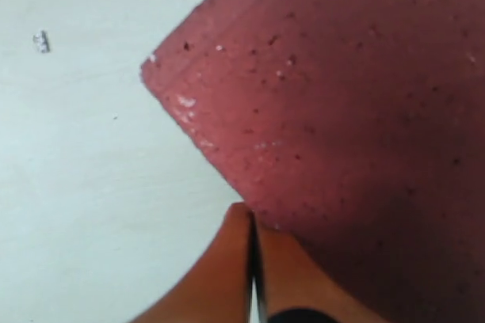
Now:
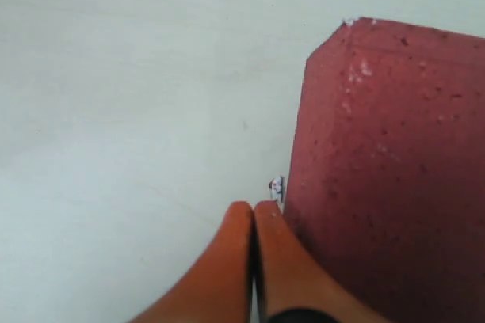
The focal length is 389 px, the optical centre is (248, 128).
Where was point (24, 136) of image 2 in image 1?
out of view
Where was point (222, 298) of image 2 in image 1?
on the gripper
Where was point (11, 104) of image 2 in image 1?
out of view
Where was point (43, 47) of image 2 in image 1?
out of view
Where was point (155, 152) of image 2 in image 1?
out of view
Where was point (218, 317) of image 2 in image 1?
on the gripper
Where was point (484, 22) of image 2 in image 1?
out of view
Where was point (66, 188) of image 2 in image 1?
out of view
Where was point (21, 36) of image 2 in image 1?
out of view
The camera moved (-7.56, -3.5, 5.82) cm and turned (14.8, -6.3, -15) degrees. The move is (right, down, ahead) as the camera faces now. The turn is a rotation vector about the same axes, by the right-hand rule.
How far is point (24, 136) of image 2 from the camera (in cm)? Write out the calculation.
Same point in image 1: out of view, so can't triangulate
Depth ≈ 15.3 cm
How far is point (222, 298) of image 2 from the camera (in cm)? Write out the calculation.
Same point in image 1: it moves with the camera, so can't triangulate
Depth ≈ 6.9 cm
